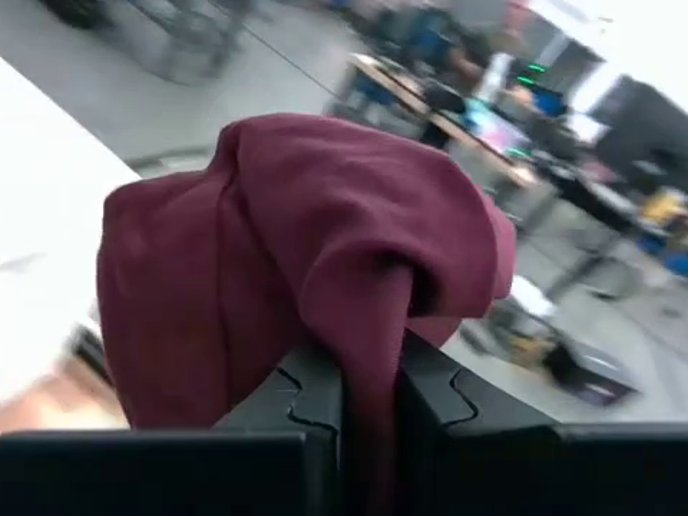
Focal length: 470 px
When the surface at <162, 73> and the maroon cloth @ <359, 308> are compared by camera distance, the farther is the surface at <162, 73>.
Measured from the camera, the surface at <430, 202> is 0.3 feet away.
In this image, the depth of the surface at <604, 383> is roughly 8.8 feet.
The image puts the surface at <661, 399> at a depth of 10.2 feet.
